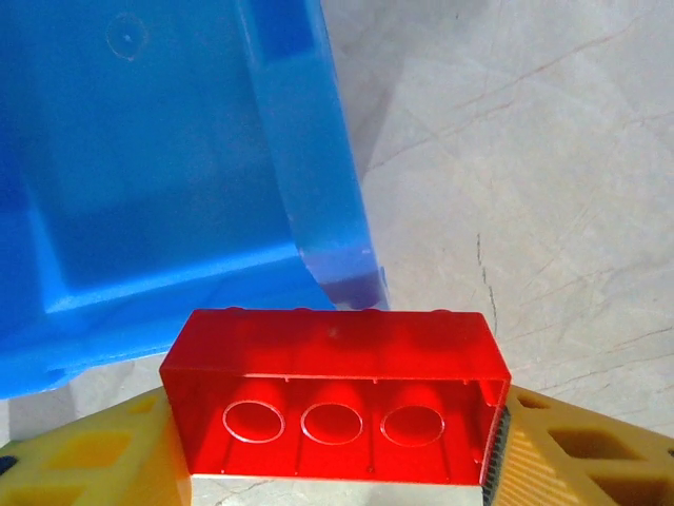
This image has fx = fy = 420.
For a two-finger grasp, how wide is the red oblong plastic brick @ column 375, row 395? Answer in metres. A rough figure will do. 0.03
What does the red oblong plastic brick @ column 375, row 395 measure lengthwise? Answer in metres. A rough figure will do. 0.06
